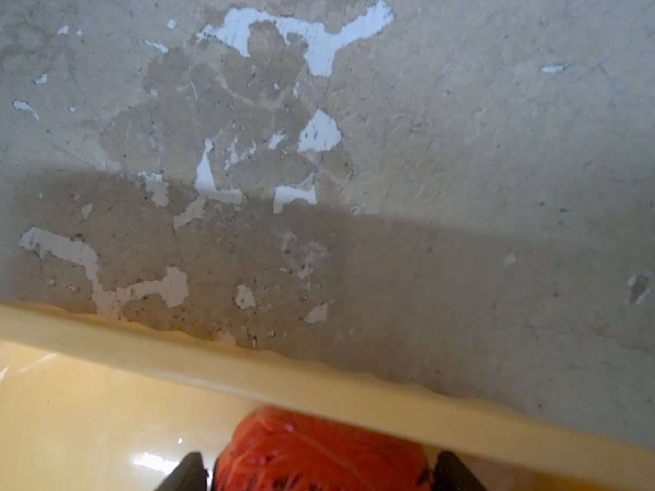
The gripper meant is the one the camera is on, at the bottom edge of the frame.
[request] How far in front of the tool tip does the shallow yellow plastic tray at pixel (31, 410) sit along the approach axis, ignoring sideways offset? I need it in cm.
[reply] Looks like 3.1 cm.
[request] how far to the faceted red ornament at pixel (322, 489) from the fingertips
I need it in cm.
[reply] 2.8 cm in a straight line.
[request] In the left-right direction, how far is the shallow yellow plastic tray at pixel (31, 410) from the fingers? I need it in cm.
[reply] For the shallow yellow plastic tray at pixel (31, 410): 10.6 cm to the left.
